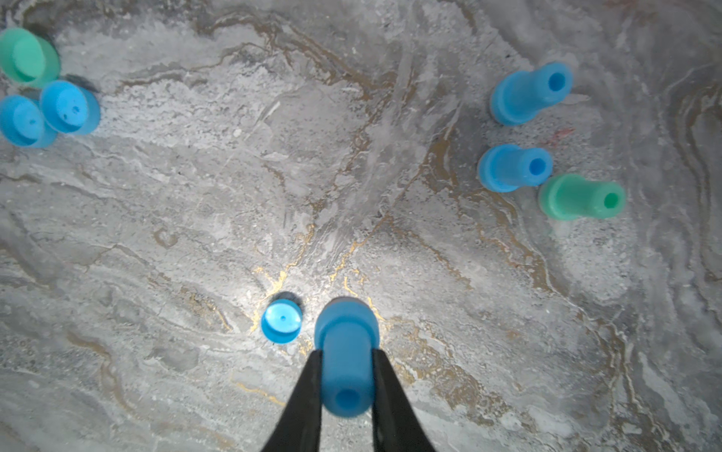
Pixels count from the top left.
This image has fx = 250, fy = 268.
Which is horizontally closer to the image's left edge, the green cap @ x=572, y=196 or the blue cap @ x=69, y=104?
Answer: the blue cap
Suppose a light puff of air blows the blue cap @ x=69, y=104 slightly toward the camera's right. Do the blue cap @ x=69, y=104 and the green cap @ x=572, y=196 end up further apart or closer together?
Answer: closer together
